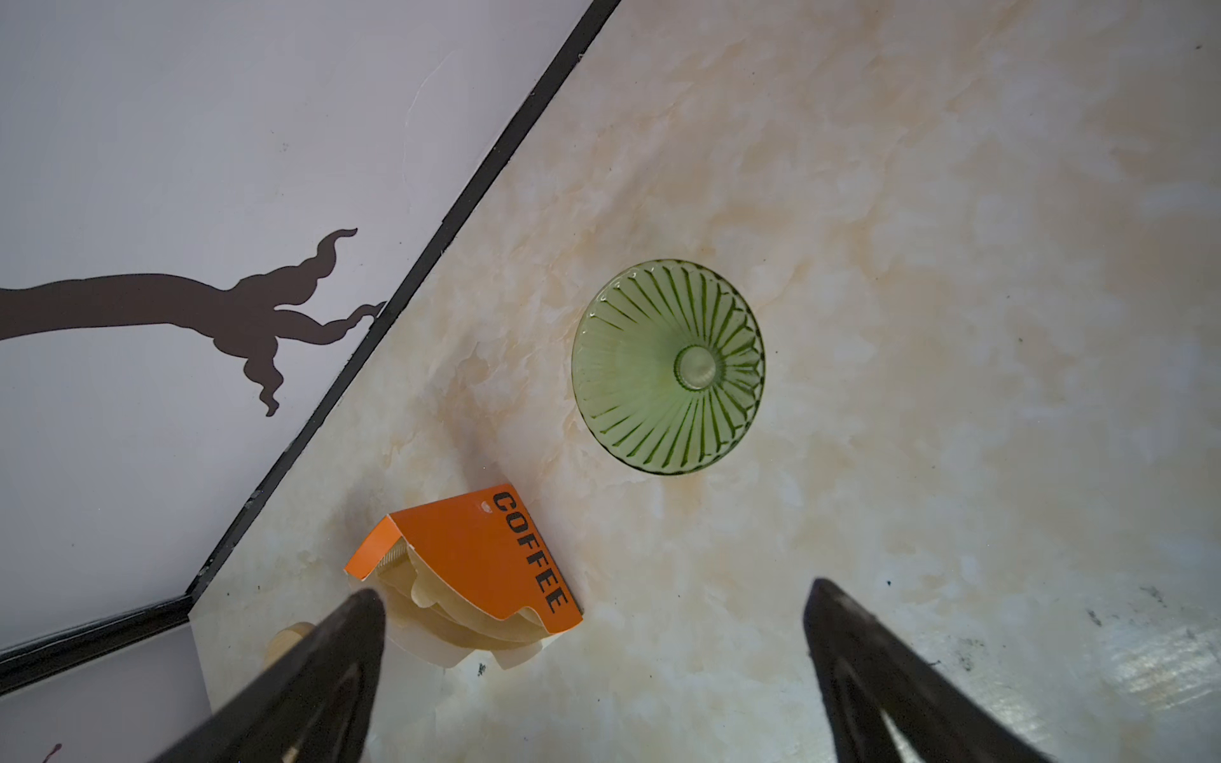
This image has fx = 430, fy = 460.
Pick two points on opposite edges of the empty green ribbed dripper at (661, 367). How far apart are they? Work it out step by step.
Real size ≈ 9.4 cm
Edge pixels: (572, 367), (765, 367)
Size in the image = 765 - 572 = 193 px
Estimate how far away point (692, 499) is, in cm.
27.5
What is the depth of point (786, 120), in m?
0.251
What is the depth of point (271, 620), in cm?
52.8
